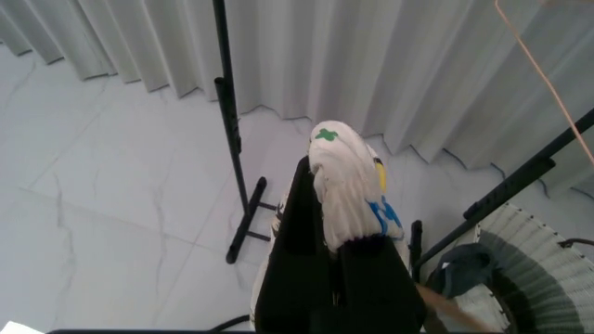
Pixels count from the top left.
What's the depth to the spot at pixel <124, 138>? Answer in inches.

It's about 58.2 inches away.

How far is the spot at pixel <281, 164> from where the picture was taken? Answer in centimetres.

146.8 centimetres.

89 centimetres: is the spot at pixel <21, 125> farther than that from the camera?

yep

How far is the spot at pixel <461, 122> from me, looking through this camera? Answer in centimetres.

Around 129.1 centimetres.

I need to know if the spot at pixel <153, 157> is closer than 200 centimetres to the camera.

yep

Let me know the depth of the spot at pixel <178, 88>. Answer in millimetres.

Somewhere near 1607 millimetres.

